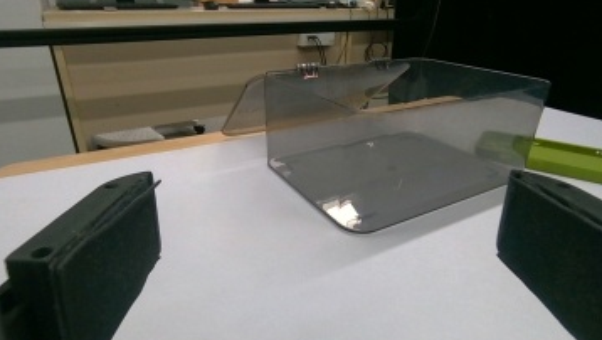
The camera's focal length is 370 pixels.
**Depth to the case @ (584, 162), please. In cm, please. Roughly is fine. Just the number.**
42

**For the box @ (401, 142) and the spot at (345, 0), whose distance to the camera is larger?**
spot at (345, 0)

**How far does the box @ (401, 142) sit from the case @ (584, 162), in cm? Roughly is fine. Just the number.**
29

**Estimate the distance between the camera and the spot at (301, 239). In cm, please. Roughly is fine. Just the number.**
28

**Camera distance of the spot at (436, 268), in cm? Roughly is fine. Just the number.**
25

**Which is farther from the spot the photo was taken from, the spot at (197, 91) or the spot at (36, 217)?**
spot at (197, 91)

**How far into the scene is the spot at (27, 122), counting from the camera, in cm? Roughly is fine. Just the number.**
117

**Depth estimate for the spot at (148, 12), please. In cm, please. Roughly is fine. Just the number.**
127

